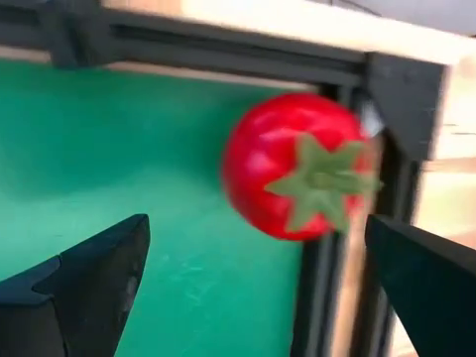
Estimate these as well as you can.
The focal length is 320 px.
Q1. Of the two ends of the x-interval covering the loose tomato at 295,166 and the dark frame rail at 216,45, which, right or left, is set by the loose tomato at 295,166?
[A] right
[B] left
A1. A

Q2. A crop window is centered on the loose tomato at 295,166. To re-center it on the dark frame rail at 216,45, which way should it slide, left or right?
[A] left
[B] right
A2. A

